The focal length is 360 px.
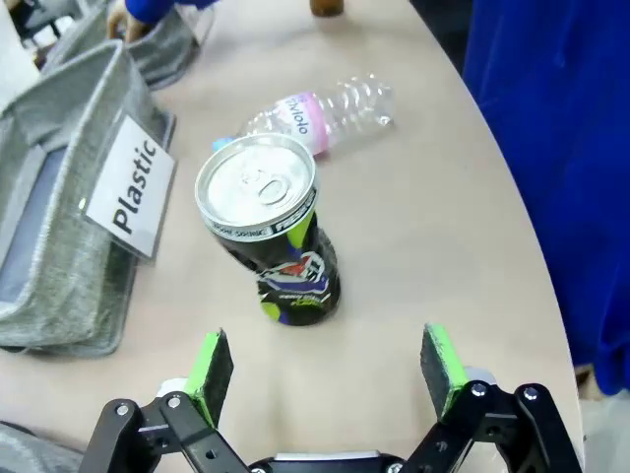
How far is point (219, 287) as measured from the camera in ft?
0.87

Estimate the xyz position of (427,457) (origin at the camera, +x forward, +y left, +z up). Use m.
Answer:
(0.069, -0.026, -0.049)

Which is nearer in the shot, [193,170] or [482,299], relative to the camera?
[482,299]

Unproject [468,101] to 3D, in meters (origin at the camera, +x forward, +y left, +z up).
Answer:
(0.356, -0.172, 0.160)

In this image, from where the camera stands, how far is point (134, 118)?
0.921 ft

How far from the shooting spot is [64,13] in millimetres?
1938

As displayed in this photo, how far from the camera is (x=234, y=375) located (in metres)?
0.23

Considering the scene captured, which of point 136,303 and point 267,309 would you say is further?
point 136,303

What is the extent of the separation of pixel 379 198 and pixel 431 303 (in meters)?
0.10

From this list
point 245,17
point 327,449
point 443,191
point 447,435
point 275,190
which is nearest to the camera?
point 447,435

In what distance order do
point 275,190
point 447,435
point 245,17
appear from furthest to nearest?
point 245,17, point 275,190, point 447,435

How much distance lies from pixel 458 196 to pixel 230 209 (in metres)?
0.22

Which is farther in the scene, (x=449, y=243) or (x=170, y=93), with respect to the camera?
(x=170, y=93)

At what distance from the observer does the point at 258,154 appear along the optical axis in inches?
6.30

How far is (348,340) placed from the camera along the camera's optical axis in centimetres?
23.9

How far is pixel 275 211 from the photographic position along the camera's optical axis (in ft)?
0.47

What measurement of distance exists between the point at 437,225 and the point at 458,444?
8.90 inches

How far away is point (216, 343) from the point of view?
0.408 ft

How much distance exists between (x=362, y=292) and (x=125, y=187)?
0.672ft

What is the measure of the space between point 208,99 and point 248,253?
309 millimetres

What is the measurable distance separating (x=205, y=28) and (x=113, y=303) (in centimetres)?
44.9

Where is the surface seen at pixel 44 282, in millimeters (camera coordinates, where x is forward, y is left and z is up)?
(173, 166, -24)

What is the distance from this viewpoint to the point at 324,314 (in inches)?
9.17
